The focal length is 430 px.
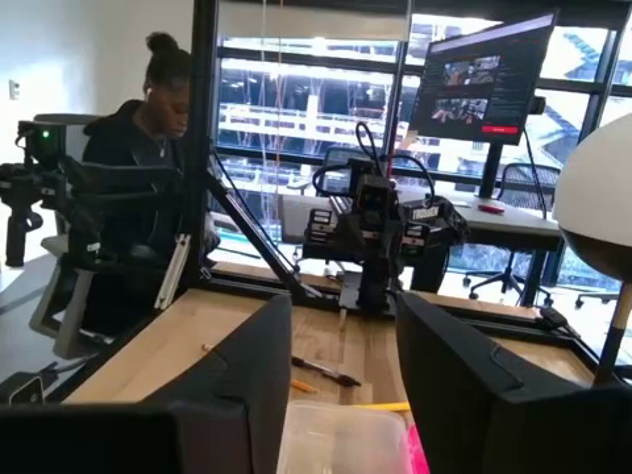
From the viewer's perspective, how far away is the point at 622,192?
447 mm

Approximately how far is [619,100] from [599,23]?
565mm

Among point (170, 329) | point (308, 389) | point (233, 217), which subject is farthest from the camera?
point (233, 217)

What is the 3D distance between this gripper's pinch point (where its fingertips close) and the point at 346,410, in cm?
41.1

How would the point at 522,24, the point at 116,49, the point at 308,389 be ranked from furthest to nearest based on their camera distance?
the point at 116,49 → the point at 522,24 → the point at 308,389

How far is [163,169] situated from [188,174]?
44 mm

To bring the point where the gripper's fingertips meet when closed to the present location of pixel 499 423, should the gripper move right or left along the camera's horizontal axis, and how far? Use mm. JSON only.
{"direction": "right", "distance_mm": 18}

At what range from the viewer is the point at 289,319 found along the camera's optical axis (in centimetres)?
9.7

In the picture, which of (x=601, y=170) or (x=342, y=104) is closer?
(x=601, y=170)

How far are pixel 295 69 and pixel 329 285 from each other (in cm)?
277.0

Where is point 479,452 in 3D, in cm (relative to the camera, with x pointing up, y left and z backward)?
(-3.2, -2.4, -6.3)

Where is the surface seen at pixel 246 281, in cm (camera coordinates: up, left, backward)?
(-8.9, 14.0, -85.6)

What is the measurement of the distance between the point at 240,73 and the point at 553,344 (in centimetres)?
308.8

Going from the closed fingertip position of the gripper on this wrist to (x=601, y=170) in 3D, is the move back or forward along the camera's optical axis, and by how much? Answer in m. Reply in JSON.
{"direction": "forward", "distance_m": 0.361}

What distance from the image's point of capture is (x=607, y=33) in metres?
3.066

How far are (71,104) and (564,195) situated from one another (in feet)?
10.377

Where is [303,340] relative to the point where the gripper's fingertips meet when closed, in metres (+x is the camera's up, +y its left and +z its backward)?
(-0.146, 0.028, -0.570)

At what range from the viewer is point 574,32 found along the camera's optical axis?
3.086m

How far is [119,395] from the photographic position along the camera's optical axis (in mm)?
495

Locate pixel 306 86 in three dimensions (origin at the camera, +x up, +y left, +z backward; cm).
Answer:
(116.3, 8.0, -328.5)

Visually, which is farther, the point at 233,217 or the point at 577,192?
the point at 233,217

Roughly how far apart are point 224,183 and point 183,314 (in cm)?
24.5

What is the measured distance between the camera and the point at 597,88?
10.306ft

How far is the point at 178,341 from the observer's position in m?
0.626

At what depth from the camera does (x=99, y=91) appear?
9.923 feet

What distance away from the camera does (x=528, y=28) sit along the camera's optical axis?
1.091 metres

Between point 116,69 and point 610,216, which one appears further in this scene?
point 116,69
